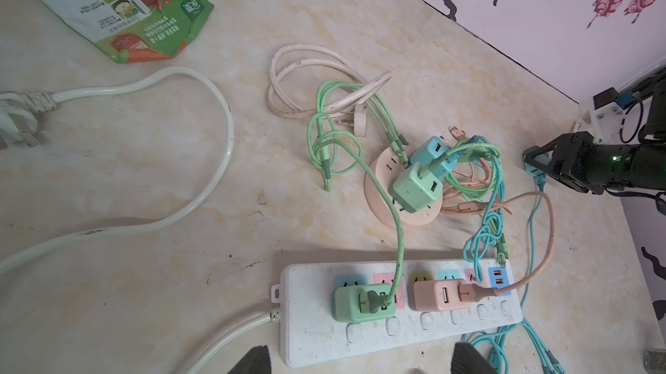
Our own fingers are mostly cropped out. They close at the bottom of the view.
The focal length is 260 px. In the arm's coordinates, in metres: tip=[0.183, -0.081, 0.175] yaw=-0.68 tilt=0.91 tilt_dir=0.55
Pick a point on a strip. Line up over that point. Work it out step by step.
Strip: pixel (304, 337)
Going straight down, the gripper lands at: (287, 340)
Offset right in the image ~ 0.014 m
Offset up in the image ~ 0.002 m
Image right, in the arm's axes = (cos(yaw), sin(yaw)) = (cos(-0.68), sin(-0.68)) = (0.778, -0.629)
Image up, in the arm's axes = (-sin(yaw), cos(yaw)) = (0.629, 0.778)
Move = offset right * image right + offset up * image up = 0.014 * (0.778, -0.629) + 0.002 * (0.629, 0.778) = (0.012, -0.007) m
Goal = tip + move = (0.183, -0.081) + (0.012, -0.007) = (0.195, -0.088) m
Length of the move = sqrt(0.012**2 + (-0.007)**2) = 0.014 m
Lined up already (within 0.02 m)? 0.014 < 0.02, so yes
